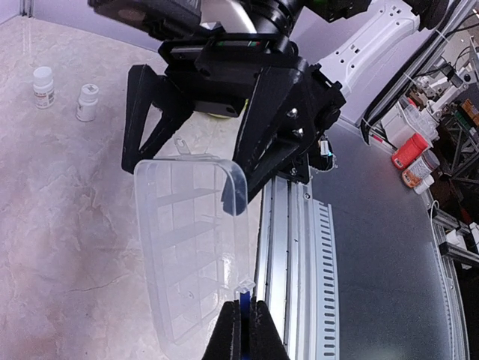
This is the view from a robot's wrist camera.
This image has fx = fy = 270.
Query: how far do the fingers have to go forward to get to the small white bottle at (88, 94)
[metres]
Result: 0.26 meters
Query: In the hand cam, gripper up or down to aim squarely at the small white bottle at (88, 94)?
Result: up
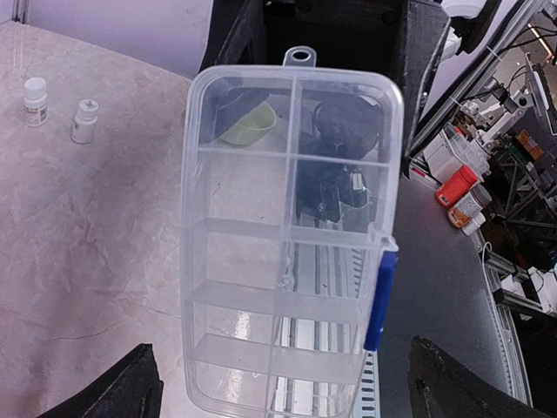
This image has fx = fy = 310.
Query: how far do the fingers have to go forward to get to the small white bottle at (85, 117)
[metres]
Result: 0.26 meters
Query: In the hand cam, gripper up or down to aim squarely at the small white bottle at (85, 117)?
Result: up
